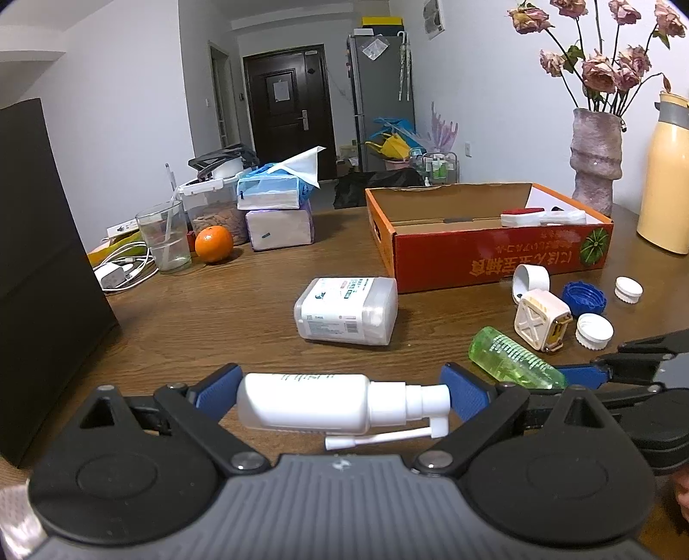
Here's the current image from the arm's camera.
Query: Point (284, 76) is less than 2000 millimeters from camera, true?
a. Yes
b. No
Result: b. No
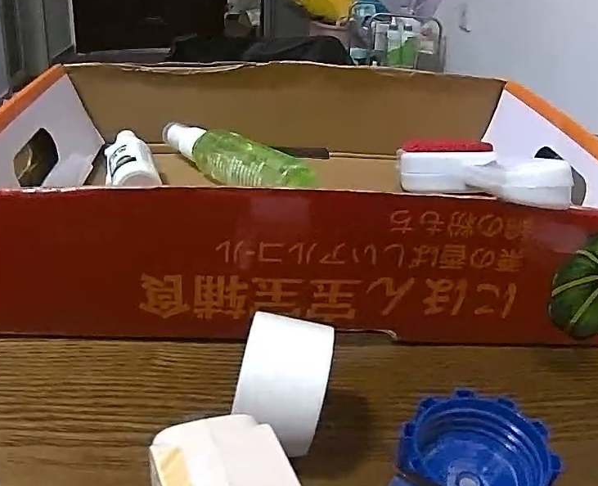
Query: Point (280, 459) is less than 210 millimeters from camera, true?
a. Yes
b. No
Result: a. Yes
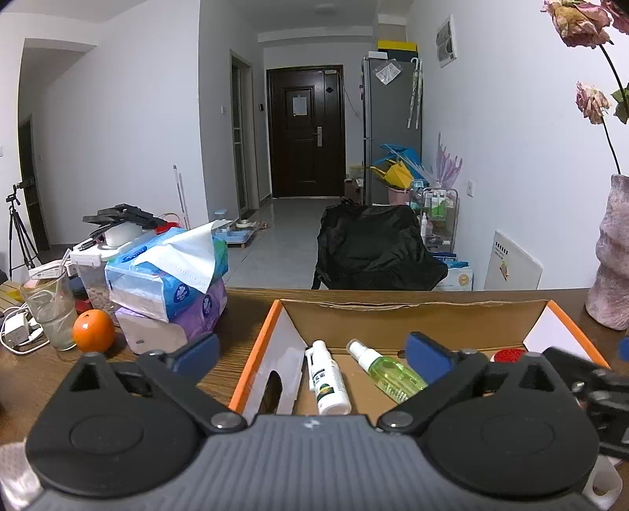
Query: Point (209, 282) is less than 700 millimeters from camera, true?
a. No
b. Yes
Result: b. Yes
